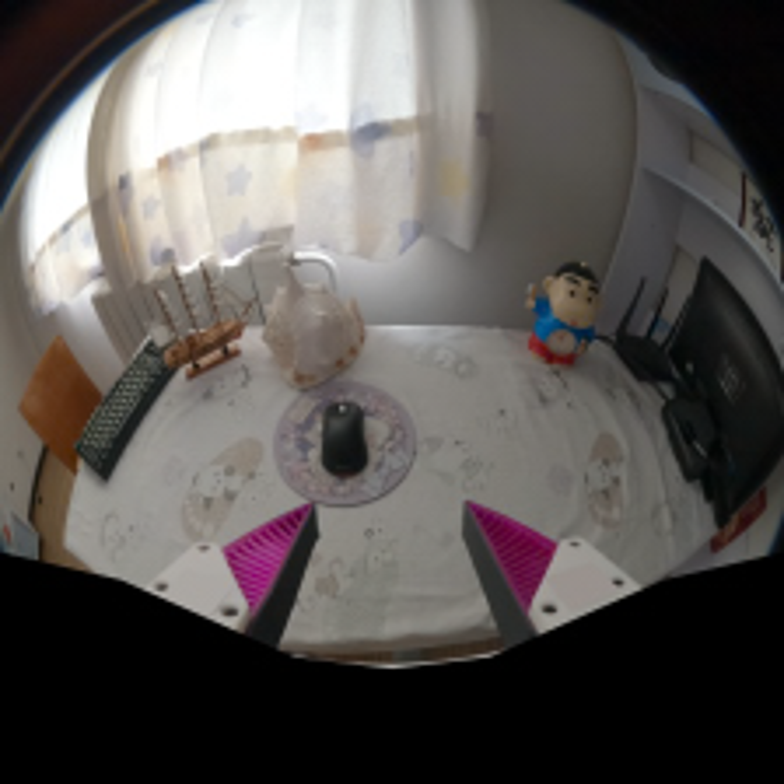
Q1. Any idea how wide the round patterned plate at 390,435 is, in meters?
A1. 0.214 m

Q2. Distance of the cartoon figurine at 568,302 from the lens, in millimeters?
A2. 482 mm

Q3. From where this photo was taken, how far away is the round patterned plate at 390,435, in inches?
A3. 18.8 in

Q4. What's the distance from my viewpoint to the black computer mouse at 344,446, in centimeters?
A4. 42.9 cm

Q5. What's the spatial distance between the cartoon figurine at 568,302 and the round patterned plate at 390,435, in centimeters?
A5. 40.4 cm

